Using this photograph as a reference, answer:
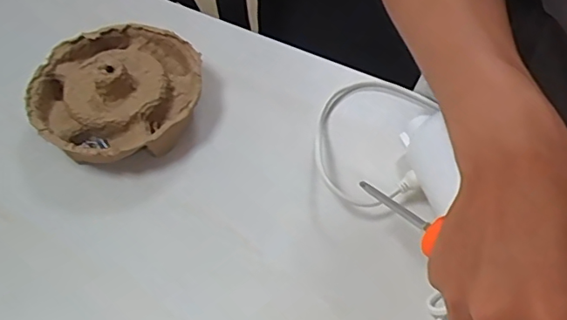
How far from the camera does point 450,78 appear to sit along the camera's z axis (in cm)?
30.6

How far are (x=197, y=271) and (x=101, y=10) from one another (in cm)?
45.8

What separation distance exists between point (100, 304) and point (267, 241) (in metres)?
0.14

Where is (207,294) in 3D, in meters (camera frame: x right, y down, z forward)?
(-0.062, 0.108, 0.441)

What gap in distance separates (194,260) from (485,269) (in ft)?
0.85

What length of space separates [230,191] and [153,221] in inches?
2.92

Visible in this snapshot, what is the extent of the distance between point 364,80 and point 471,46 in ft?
0.85

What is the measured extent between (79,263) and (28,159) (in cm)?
11.7

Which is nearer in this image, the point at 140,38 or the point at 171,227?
the point at 171,227

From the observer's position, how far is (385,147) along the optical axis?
1.683 ft

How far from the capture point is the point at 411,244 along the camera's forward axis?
45.8 centimetres

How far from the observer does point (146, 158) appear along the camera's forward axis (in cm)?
51.3

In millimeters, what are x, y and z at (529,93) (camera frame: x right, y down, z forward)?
(128, -34, 286)

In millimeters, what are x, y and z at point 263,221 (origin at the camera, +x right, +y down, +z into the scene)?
(-17, 55, 486)

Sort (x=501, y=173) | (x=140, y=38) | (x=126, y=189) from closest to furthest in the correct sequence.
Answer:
(x=501, y=173), (x=126, y=189), (x=140, y=38)

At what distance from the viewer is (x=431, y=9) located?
322 mm

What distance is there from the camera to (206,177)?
19.92 inches

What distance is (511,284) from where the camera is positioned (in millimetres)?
254

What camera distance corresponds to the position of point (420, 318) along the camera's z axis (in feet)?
1.38

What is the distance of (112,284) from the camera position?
44.4 cm

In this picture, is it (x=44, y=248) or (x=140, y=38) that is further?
(x=140, y=38)

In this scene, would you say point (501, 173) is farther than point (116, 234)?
No

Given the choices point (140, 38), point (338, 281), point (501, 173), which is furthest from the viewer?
point (140, 38)
